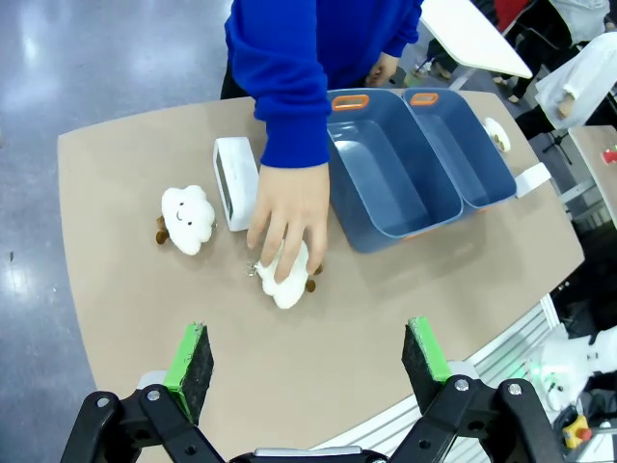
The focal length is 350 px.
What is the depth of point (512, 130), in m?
0.912
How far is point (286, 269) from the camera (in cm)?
42.1
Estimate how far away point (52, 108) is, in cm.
136.7
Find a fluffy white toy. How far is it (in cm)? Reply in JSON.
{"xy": [189, 217], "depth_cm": 45.6}
